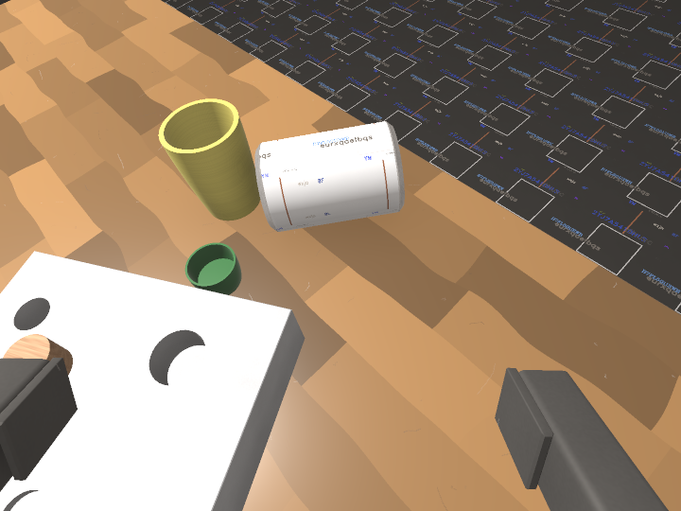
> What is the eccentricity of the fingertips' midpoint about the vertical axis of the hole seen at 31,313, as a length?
24.7 centimetres
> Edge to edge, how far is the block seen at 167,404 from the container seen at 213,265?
1.2 centimetres
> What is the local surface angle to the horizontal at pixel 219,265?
0 deg
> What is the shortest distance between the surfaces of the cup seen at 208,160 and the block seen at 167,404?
8.6 centimetres
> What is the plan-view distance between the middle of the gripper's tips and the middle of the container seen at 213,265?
18.8 centimetres
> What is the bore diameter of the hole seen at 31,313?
2.6 centimetres
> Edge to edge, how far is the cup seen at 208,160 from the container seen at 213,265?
4.0 centimetres
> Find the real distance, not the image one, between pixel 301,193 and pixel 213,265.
10.1 centimetres
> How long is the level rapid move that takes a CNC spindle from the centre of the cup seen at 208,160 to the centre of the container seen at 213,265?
8.8 centimetres
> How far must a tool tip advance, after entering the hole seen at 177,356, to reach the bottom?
2.6 centimetres
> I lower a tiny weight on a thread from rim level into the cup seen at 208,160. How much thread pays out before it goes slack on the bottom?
8.6 centimetres
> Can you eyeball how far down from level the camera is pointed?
55 deg
